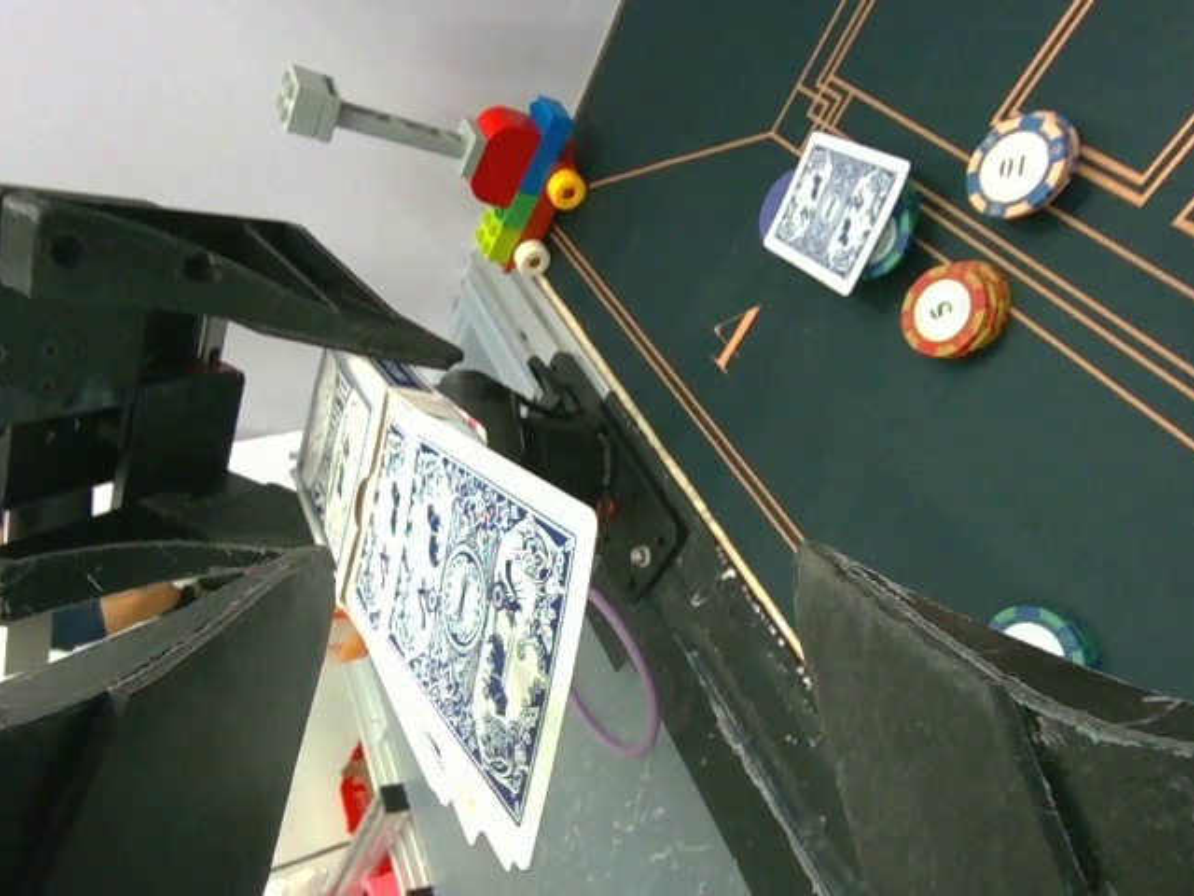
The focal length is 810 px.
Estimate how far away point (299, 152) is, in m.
0.643
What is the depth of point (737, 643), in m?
0.460
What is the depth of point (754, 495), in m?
0.456
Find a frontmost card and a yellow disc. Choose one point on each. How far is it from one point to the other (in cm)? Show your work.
Frontmost card: at (844, 191), depth ~ 39.5 cm
Yellow disc: at (564, 187), depth ~ 60.9 cm
Difference in the image plane ~ 15.6 cm
Depth difference = 60.9 - 39.5 = 21.4 cm
Distance = sqrt(difference in the image plane**2 + depth difference**2) = sqrt(15.6**2 + 21.4**2) = 26.5 cm
